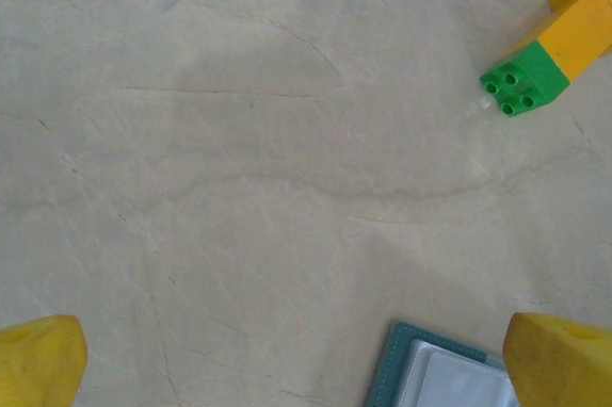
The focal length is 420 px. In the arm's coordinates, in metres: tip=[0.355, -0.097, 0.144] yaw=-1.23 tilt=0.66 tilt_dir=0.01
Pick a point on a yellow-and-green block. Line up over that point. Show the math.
Yellow-and-green block: pixel (563, 30)
Going straight down, the gripper lands at: (233, 288)
Offset right in the picture ~ 0.178 m
Offset up in the picture ~ 0.139 m
Picture right, in the arm's axes = (cos(yaw), sin(yaw)) = (cos(-1.23), sin(-1.23)) = (0.334, -0.942)
Picture up, in the arm's axes = (-sin(yaw), cos(yaw)) = (0.942, 0.334)
Move = offset right * picture right + offset up * picture up = 0.178 * (0.334, -0.942) + 0.139 * (0.942, 0.334) = (0.190, -0.121) m
Target = tip + move = (0.355, -0.097) + (0.190, -0.121) = (0.545, -0.218) m
Distance to move = sqrt(0.190**2 + (-0.121)**2) = 0.225 m
Lined up before moving (within 0.02 m)? 0.225 >= 0.02, so no
